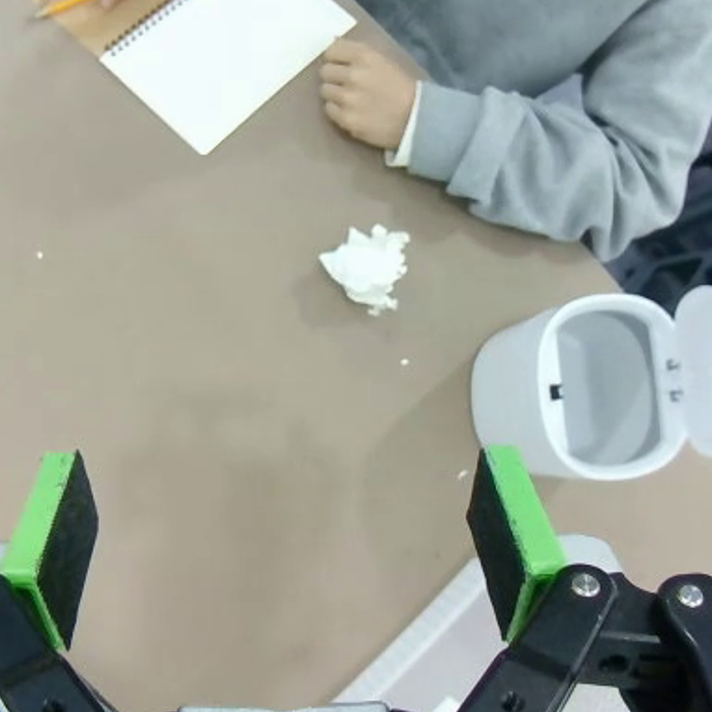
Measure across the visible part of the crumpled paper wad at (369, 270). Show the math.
True span: about 7.5 cm
Edges: (344, 294), (409, 235)
Apparent span = sqrt((409 - 344)^2 + (294 - 235)^2) = 88 px
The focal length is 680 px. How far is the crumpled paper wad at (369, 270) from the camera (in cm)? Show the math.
Depth = focal length * true span / apparent span = 680 * 7.5 / 88 = 58.0 cm
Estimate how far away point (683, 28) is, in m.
0.513
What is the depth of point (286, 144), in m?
0.597
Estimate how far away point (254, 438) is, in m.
0.542
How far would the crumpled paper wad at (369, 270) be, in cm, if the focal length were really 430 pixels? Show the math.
Depth = focal length * true span / apparent span = 430 * 7.5 / 88 = 36.6 cm
